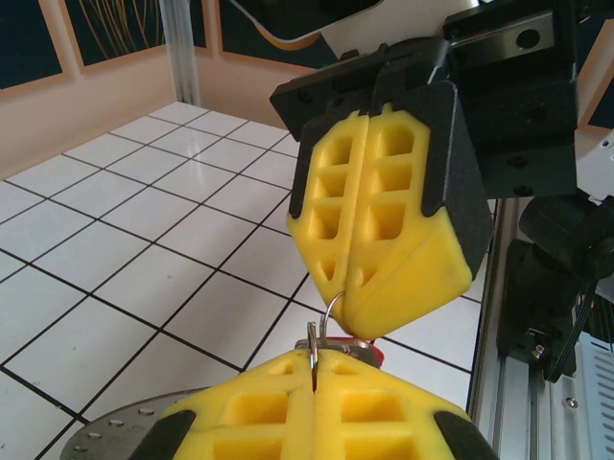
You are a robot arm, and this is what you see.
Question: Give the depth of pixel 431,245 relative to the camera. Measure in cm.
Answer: 9.5

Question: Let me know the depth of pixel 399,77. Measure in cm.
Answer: 11.5

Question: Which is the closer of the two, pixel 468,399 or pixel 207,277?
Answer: pixel 468,399

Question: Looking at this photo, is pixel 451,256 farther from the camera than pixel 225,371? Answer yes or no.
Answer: no

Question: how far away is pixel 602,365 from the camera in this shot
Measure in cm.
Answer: 38.2

